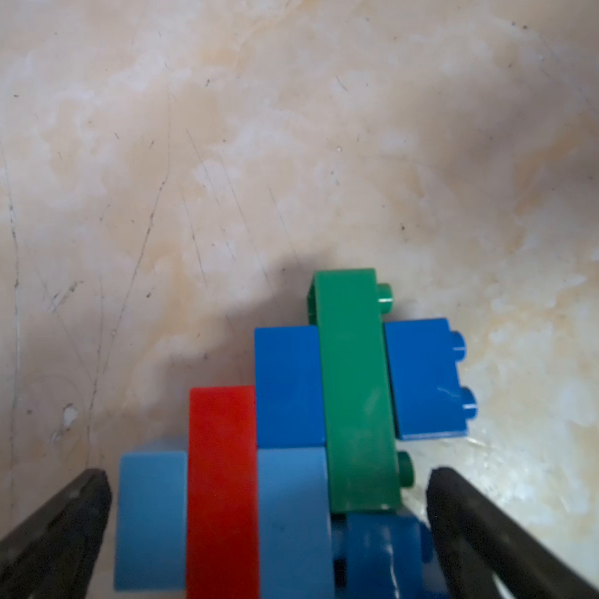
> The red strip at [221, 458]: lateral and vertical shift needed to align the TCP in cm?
Left: 1.2 cm, then up: 0.9 cm
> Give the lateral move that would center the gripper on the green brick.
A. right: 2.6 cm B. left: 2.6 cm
A. right: 2.6 cm
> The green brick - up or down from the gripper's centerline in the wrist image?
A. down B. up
B. up
